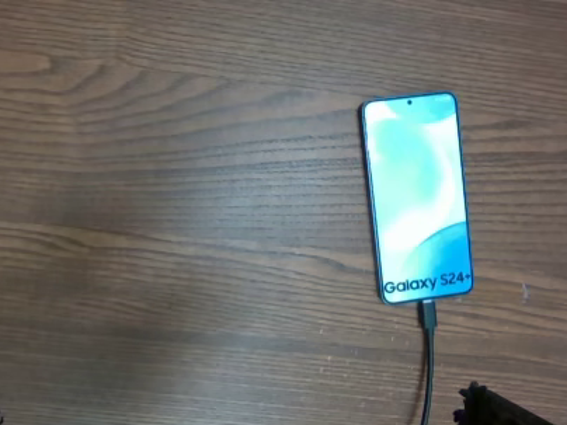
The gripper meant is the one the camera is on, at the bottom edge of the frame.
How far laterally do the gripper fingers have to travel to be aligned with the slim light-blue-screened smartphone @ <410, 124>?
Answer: right: 5.8 in
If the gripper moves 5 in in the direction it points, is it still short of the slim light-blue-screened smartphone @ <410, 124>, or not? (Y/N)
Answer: Y
